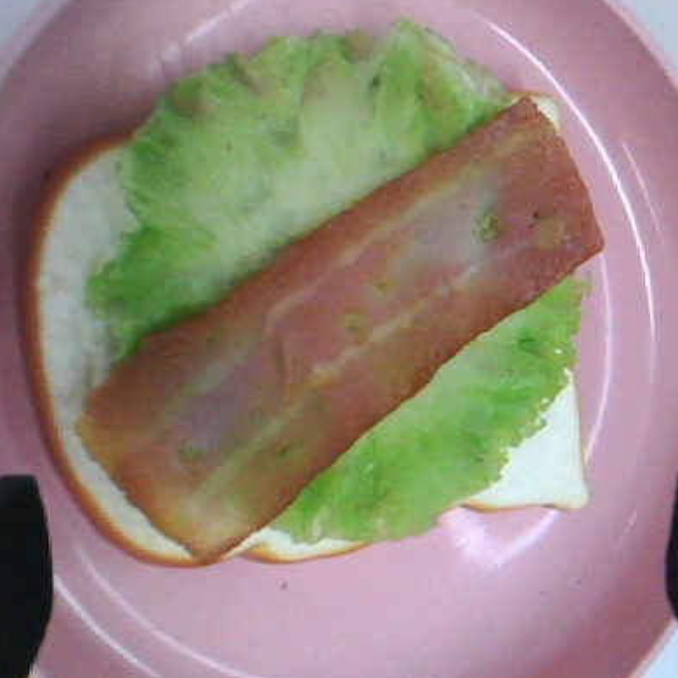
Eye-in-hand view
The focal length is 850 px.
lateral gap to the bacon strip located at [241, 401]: Left: 23 mm
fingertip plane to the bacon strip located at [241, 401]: 56 mm
